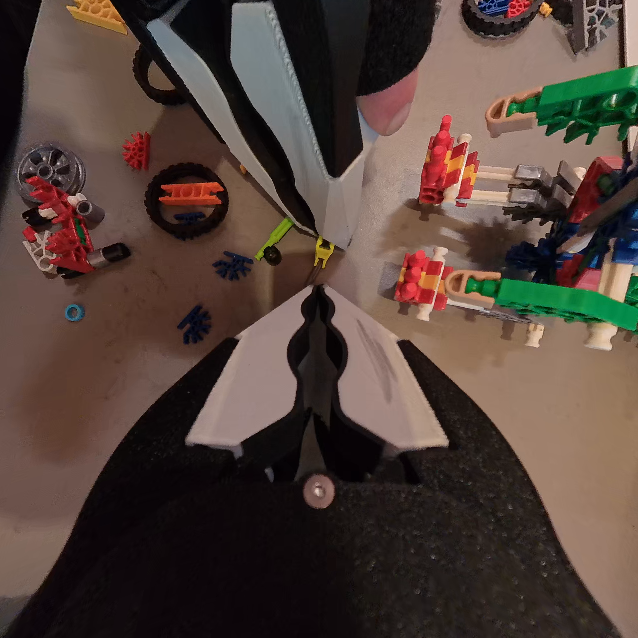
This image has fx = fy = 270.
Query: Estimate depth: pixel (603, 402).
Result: 0.142 m, roughly.
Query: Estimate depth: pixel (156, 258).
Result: 0.161 m, roughly.
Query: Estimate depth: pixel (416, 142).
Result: 0.160 m, roughly.
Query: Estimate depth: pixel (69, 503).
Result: 0.149 m, roughly.
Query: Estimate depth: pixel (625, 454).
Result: 0.139 m, roughly.
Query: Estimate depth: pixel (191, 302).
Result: 0.157 m, roughly.
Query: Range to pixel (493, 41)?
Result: Depth: 0.163 m.
